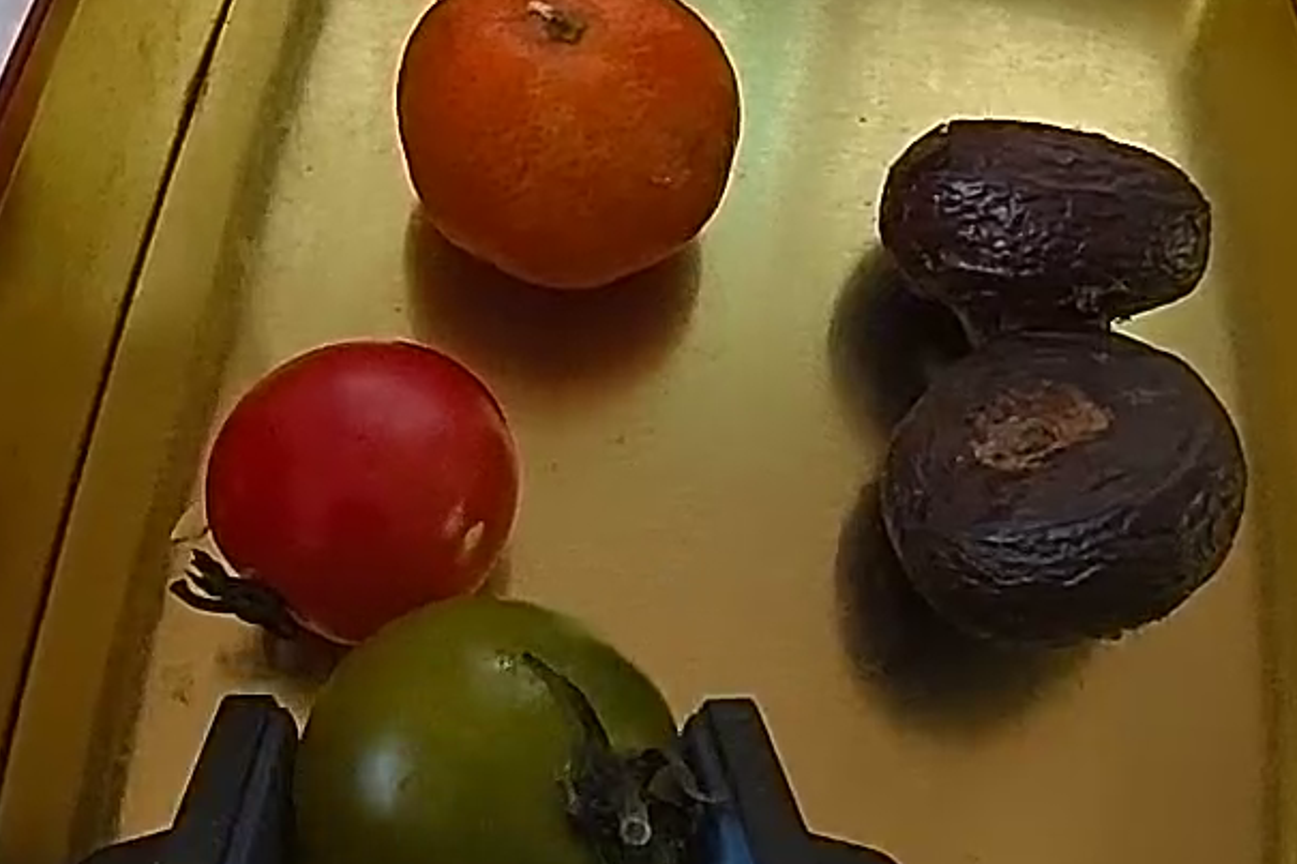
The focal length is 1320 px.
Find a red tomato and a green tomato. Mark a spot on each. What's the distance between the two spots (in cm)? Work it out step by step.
Red tomato: pixel (369, 464), depth: about 12.5 cm
Green tomato: pixel (442, 755), depth: about 10.2 cm
Difference in the image plane: about 2.3 cm
Depth difference = 12.5 - 10.2 = 2.3 cm
Straight-line distance = sqrt(difference in the image plane^2 + depth difference^2) = sqrt(2.3^2 + 2.3^2) = 3.3 cm
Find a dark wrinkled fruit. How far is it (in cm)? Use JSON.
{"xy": [1060, 483], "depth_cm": 12.3}
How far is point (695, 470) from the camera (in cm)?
15.5
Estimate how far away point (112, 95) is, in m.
0.146
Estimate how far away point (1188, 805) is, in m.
0.135
